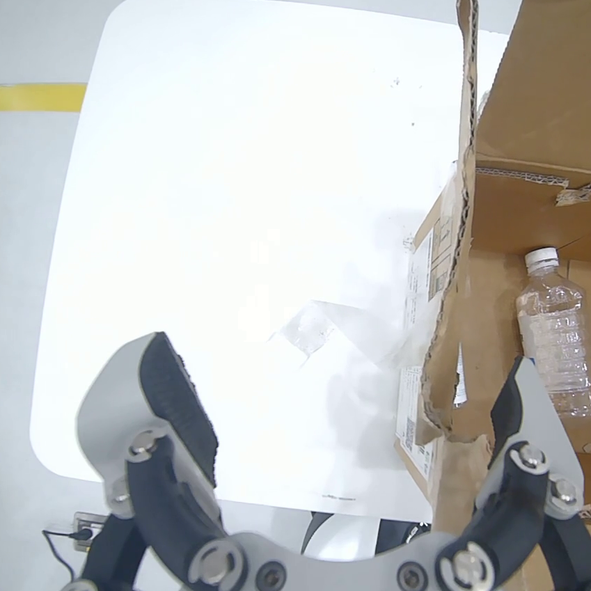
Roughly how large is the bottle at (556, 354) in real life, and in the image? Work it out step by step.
Actual size ~ 18.0 cm
Edge pixels: (543, 247), (564, 417)
Apparent size = sqrt((564 - 543)**2 + (417 - 247)**2) = 171 px
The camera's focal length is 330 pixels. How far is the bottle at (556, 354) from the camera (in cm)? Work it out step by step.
Depth = focal length * actual size / apparent size = 330 * 18.0 / 171 = 34.7 cm
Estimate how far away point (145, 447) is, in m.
0.078
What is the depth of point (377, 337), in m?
0.374
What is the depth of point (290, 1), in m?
0.990
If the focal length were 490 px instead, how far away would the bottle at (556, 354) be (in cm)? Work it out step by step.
Depth = focal length * actual size / apparent size = 490 * 18.0 / 171 = 51.6 cm
